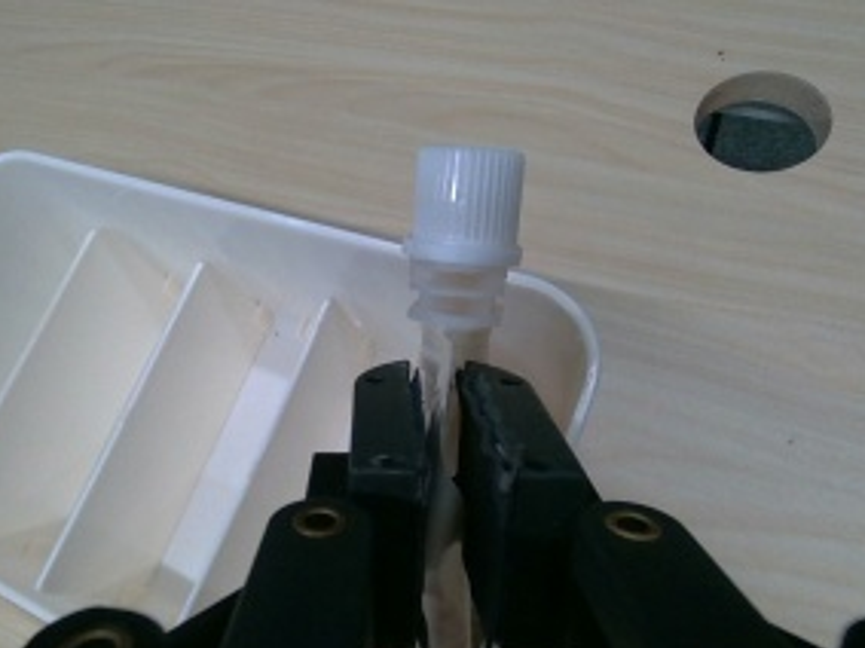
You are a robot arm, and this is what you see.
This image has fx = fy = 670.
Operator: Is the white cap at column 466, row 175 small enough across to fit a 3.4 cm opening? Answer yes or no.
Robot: yes
